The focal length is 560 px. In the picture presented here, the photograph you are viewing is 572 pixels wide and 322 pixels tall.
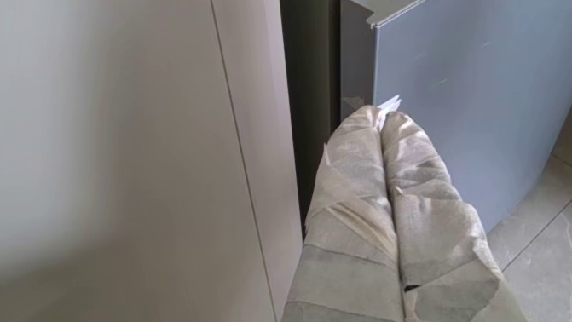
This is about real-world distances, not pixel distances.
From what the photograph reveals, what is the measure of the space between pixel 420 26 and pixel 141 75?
250 mm

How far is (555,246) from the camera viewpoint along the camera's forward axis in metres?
1.212

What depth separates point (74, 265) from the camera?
511mm

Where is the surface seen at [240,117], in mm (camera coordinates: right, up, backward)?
(-42, 42, -546)

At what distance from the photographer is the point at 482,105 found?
72.7cm

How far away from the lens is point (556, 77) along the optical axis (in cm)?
88.4

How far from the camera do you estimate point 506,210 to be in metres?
1.193

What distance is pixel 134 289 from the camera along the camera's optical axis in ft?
1.941

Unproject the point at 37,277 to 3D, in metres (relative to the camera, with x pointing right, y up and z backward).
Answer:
(-0.207, -0.098, -0.489)

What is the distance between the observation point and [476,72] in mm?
653

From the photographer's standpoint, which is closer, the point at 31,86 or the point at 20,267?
the point at 31,86

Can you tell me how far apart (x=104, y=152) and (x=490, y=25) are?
42.3cm

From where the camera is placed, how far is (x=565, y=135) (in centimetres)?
141.5

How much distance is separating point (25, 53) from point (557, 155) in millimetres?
1327

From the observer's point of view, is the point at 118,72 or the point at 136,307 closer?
the point at 118,72

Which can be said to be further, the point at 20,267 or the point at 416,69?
the point at 416,69

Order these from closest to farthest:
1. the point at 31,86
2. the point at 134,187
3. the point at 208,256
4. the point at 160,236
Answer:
the point at 31,86 < the point at 134,187 < the point at 160,236 < the point at 208,256

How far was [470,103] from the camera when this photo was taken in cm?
69.0

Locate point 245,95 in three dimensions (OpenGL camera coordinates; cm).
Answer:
(-3.7, 6.2, -53.1)

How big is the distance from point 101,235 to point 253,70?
201 mm

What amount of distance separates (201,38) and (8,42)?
14.5 centimetres

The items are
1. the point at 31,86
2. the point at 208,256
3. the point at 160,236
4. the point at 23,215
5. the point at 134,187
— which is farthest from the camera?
the point at 208,256

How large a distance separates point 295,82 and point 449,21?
0.568 ft
